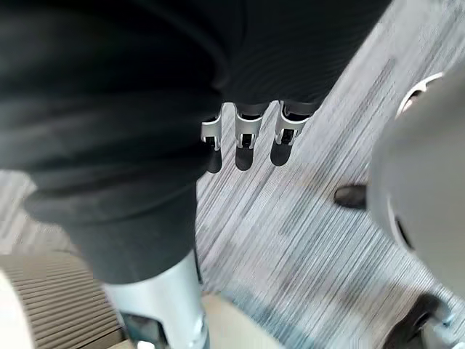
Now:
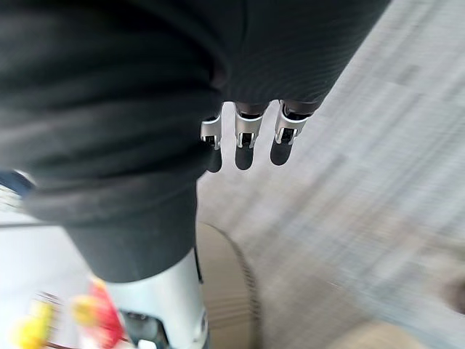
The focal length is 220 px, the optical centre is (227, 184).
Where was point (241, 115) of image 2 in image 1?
on the gripper
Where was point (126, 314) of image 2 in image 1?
on the gripper
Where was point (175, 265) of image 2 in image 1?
on the gripper
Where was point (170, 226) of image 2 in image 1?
on the gripper
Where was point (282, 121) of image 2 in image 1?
on the gripper
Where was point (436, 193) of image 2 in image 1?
[233, 186]
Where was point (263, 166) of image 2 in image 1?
hidden
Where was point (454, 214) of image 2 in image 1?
[244, 200]
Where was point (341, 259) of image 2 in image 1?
hidden
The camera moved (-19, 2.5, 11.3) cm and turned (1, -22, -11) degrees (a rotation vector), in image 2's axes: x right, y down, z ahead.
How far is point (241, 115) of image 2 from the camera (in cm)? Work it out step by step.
In image 1: it moves with the camera, so can't triangulate
Depth by eye ≈ 14.7 cm
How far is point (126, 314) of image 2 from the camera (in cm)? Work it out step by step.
In image 1: it moves with the camera, so can't triangulate
Depth by eye ≈ 6.6 cm
